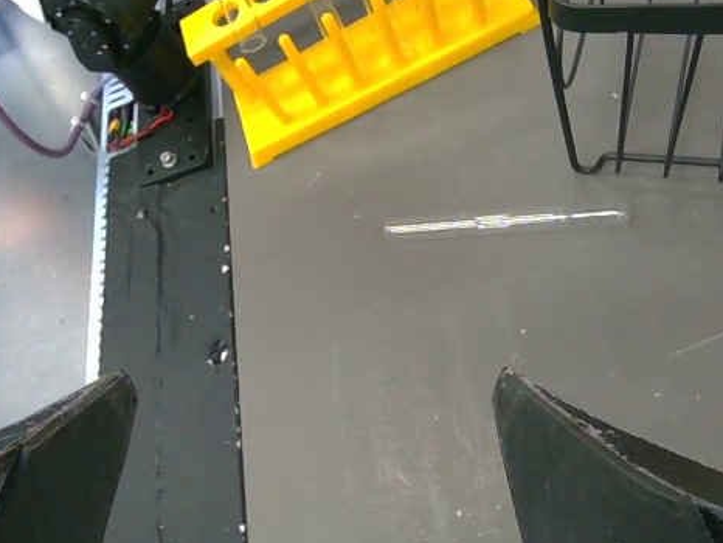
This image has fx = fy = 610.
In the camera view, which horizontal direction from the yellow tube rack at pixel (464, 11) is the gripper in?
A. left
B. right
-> A
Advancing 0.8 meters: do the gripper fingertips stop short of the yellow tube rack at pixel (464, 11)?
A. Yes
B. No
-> B
